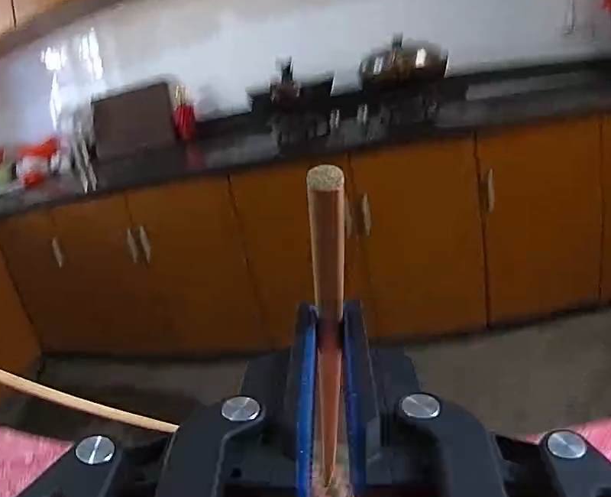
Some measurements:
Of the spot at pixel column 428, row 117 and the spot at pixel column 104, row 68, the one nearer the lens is the spot at pixel column 428, row 117.
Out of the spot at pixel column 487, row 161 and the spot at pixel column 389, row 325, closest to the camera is the spot at pixel column 487, row 161.
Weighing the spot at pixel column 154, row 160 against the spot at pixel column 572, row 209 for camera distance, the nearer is the spot at pixel column 572, row 209.
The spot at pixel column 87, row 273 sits one hundred sixty-six centimetres from the camera.
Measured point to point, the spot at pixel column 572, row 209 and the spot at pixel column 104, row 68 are one hundred ninety-nine centimetres apart.
